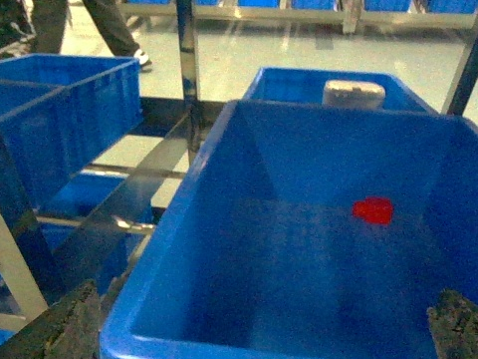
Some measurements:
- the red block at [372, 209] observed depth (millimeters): 636
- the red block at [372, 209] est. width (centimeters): 4.5
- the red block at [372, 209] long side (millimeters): 64
